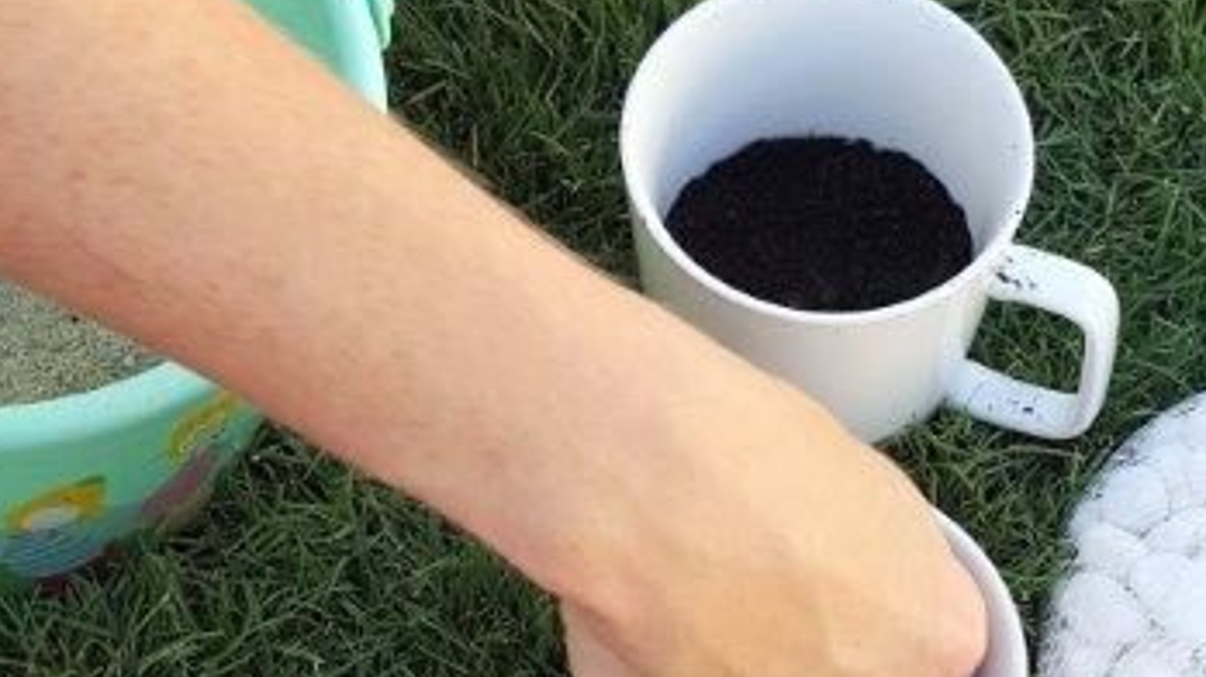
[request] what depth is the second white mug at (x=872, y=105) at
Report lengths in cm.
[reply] 96.0
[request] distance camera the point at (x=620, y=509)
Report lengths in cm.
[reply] 74.2
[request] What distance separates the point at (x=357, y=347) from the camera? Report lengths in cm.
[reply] 72.7
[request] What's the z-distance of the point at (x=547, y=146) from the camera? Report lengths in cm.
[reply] 105.3
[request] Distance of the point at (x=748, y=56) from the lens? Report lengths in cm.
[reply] 94.1
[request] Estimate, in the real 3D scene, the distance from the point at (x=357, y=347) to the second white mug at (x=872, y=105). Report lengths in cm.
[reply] 26.3
